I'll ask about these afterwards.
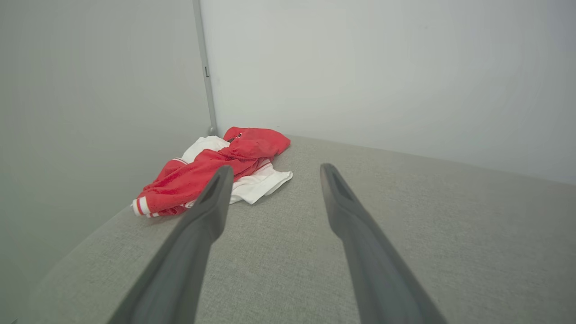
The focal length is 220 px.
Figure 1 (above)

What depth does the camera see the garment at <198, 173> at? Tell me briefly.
Estimated at 0.306 metres.
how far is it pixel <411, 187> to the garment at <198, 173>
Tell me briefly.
Just about 0.324 metres.
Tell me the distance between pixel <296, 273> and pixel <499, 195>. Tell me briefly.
Just about 0.342 metres.
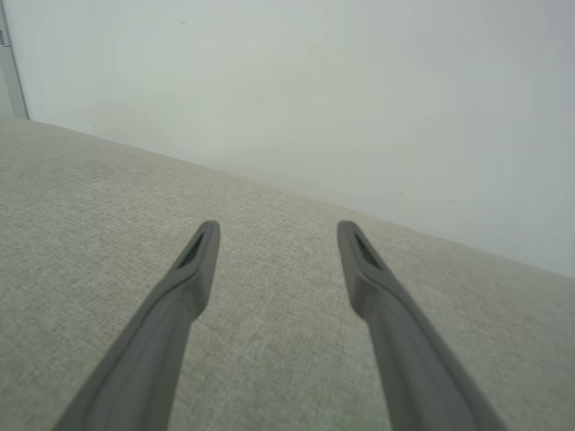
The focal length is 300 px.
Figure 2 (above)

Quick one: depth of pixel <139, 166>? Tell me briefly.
Somewhere near 0.303 metres.
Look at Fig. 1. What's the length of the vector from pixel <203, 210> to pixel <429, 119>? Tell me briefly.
Around 0.686 metres, point to point.
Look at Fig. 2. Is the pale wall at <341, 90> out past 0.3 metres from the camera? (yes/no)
Yes.
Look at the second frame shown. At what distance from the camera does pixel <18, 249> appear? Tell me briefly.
Looks like 0.157 metres.
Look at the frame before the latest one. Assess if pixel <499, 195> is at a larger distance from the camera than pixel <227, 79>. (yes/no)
No.
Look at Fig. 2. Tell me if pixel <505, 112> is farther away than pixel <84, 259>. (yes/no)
Yes.
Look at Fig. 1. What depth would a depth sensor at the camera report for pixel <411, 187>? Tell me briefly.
It's 0.345 metres away.
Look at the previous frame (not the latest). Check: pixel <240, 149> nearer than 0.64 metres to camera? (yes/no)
Yes.
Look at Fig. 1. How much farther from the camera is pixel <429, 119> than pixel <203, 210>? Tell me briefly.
By about 0.526 metres.
